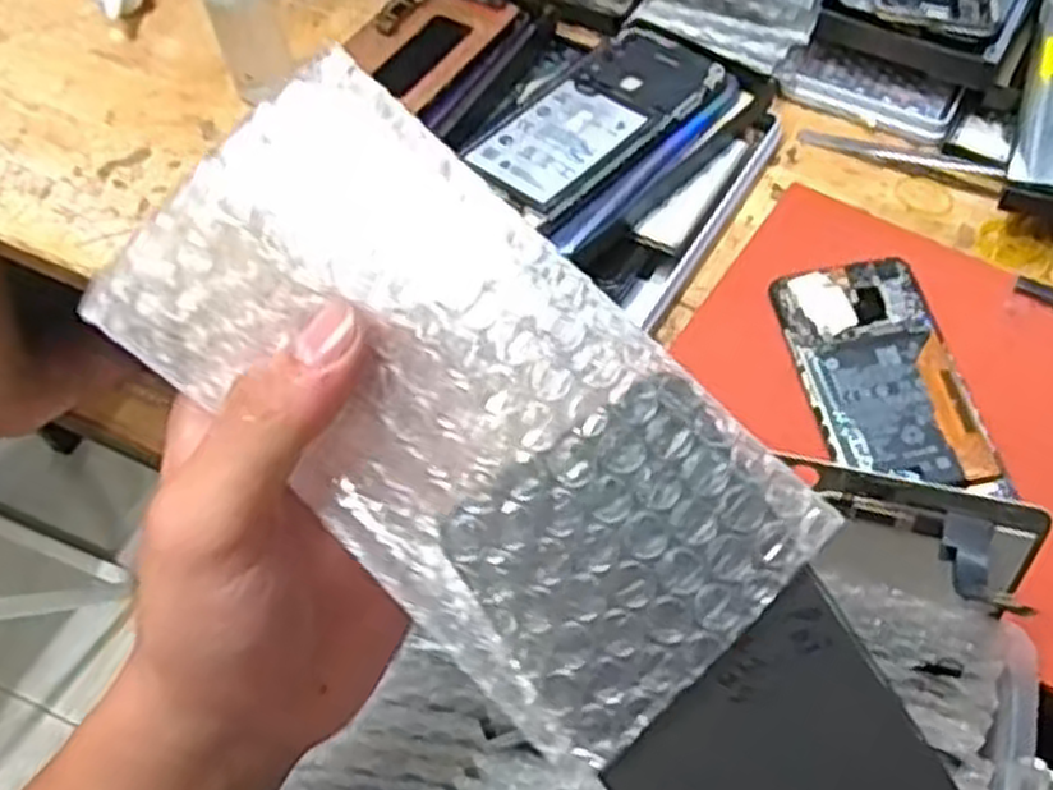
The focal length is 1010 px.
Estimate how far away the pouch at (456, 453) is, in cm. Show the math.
Opposite edges: (198, 163), (718, 660)
True span ≈ 17.1 cm
Span in pixels = √((718 - 198)² + (660 - 163)²) = 719 px
Distance from the camera = focal length · true span / span in pixels = 1010 · 17.1 / 719 = 24.0 cm
